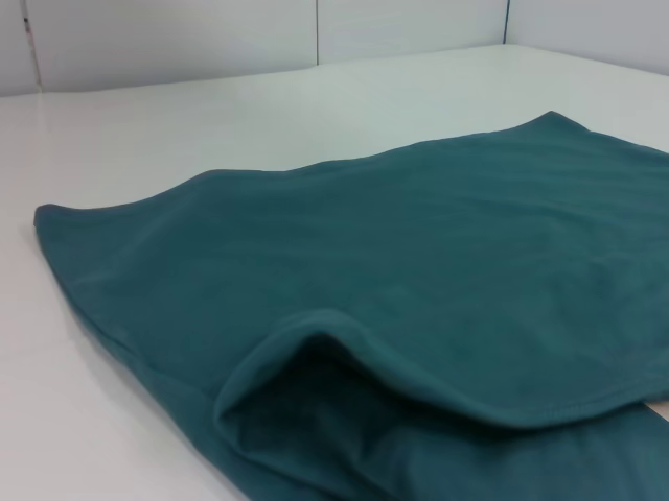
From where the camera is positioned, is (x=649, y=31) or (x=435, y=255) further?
(x=649, y=31)

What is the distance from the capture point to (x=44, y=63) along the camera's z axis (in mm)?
806

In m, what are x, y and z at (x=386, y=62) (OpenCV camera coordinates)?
(0.092, -0.303, 1.001)

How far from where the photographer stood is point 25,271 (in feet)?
1.31

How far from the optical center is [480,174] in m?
0.55

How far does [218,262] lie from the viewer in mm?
407

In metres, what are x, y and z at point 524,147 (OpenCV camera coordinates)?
(0.188, -0.103, 0.613)

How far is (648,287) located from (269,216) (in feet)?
0.84

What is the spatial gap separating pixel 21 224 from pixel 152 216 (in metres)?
0.09

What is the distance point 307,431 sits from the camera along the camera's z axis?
26.0 centimetres

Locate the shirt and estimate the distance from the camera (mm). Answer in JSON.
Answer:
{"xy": [418, 262], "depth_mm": 406}

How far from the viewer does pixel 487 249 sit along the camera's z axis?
16.60 inches

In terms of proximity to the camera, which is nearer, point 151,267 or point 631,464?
point 631,464

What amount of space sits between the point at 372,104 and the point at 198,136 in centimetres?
22.7

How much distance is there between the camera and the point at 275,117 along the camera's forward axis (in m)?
0.73

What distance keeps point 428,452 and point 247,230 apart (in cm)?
24.2

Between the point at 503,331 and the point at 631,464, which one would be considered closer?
the point at 631,464

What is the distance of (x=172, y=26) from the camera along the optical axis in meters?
0.86
